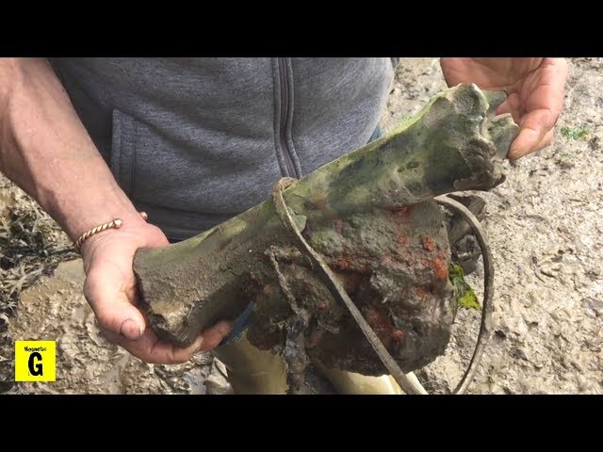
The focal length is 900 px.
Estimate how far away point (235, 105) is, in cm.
88.6
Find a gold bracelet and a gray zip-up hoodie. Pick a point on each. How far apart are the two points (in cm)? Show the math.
Gold bracelet: pixel (101, 229), depth ≈ 89.6 cm
Gray zip-up hoodie: pixel (220, 125), depth ≈ 90.4 cm
Gap across the image ≈ 15.8 cm
Depth gap = 90.4 − 89.6 = 0.8 cm
Total distance = √(gap across the image² + depth gap²) = √(15.8² + 0.8²) = 15.8 cm
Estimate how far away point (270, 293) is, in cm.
82.8
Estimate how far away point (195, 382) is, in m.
1.28
